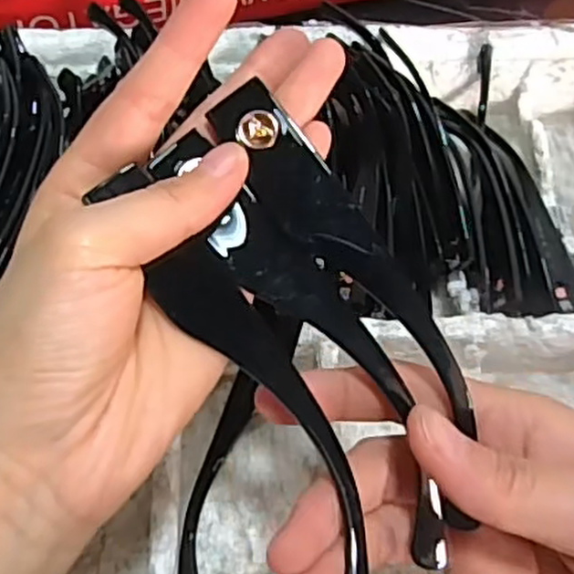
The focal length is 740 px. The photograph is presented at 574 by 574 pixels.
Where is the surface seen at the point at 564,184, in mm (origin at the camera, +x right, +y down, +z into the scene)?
(153, -59, 418)

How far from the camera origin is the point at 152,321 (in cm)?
20.3

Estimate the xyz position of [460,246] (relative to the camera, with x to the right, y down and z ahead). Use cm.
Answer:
(7.9, -2.0, 34.7)

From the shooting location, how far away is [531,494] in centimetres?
20.2

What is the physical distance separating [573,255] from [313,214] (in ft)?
0.697

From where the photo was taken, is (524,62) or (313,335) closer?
(313,335)

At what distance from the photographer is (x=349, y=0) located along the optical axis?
48.9 cm

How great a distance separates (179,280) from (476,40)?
28.4cm

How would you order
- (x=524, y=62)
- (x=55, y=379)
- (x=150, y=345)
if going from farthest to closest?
(x=524, y=62) → (x=150, y=345) → (x=55, y=379)

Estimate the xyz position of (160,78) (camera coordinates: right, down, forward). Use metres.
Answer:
(-0.036, -0.060, 0.201)

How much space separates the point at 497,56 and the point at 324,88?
0.233m

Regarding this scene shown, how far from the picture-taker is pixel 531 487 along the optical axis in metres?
0.202

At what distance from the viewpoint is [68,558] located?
0.194m

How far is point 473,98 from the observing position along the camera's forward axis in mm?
424

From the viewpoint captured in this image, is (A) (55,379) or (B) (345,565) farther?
(B) (345,565)

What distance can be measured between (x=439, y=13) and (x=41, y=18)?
27.6 centimetres

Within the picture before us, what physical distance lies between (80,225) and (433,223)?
0.211 meters

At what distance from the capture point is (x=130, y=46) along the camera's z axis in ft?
1.277

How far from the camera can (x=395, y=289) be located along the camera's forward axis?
0.215 m

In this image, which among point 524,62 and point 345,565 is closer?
point 345,565

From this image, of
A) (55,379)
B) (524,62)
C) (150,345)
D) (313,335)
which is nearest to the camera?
(55,379)

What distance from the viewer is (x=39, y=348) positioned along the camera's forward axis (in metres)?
0.171

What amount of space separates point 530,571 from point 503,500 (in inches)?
1.66
